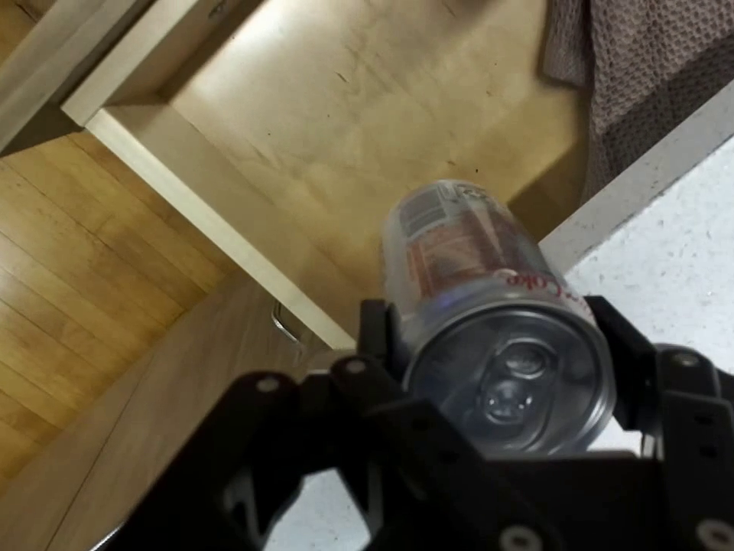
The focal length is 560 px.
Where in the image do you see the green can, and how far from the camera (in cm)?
not visible
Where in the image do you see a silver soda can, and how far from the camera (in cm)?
(456, 244), 15.5 centimetres
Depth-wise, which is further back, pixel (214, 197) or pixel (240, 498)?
pixel (214, 197)
